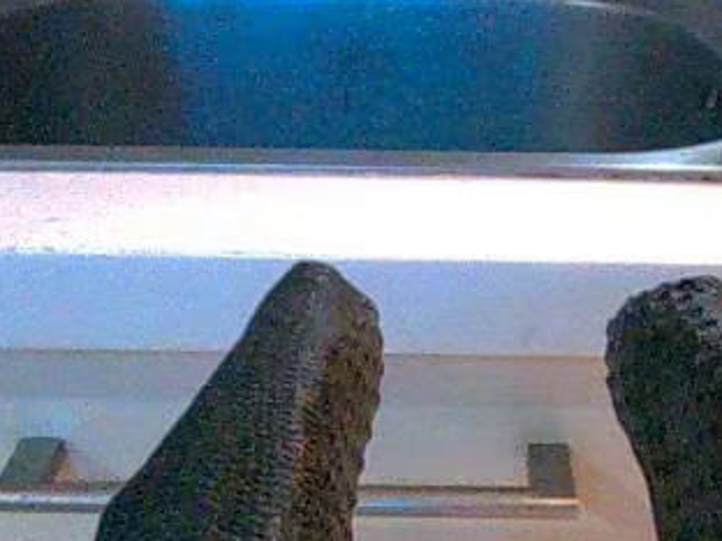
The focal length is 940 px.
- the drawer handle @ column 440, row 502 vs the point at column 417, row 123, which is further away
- The point at column 417, row 123 is further away.
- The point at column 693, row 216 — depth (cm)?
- Close to 30.3 centimeters.
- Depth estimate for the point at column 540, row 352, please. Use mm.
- That's 289 millimeters.
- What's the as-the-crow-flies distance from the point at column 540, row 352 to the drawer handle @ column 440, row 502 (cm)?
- ~6.1 centimeters
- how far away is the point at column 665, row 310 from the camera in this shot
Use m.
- About 0.093 meters from the camera.
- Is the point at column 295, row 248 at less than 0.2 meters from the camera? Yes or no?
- No.
